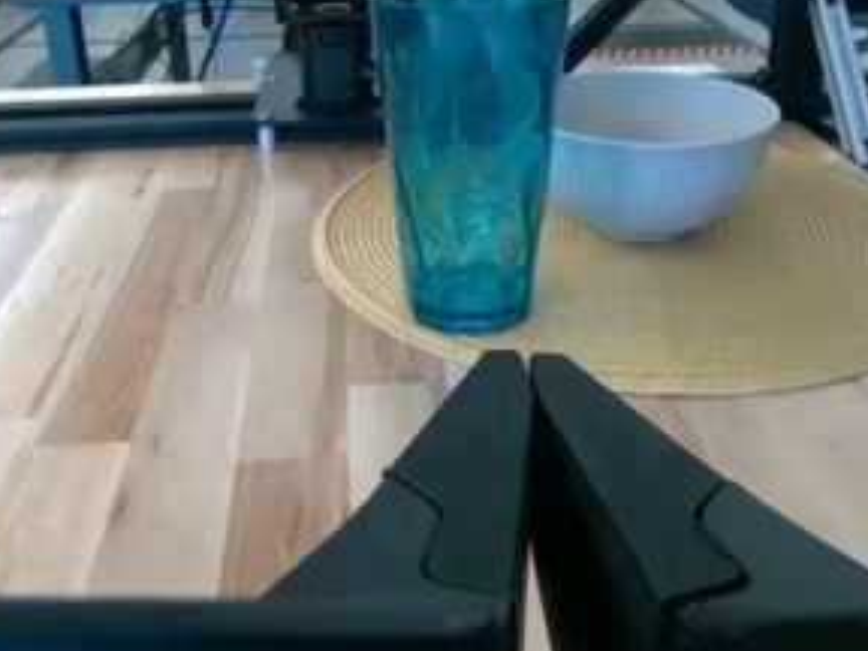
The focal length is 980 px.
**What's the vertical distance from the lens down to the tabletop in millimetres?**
250 millimetres

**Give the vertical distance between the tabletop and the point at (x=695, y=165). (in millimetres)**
59 millimetres

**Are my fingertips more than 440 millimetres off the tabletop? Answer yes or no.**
no

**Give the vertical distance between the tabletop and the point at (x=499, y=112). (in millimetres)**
116 millimetres

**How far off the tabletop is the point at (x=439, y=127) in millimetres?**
109 millimetres

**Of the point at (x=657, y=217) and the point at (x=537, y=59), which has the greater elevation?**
the point at (x=537, y=59)

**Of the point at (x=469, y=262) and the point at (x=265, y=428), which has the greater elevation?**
the point at (x=469, y=262)

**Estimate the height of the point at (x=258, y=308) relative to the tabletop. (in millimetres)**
0 millimetres

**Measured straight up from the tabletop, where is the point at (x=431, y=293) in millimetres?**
19 millimetres

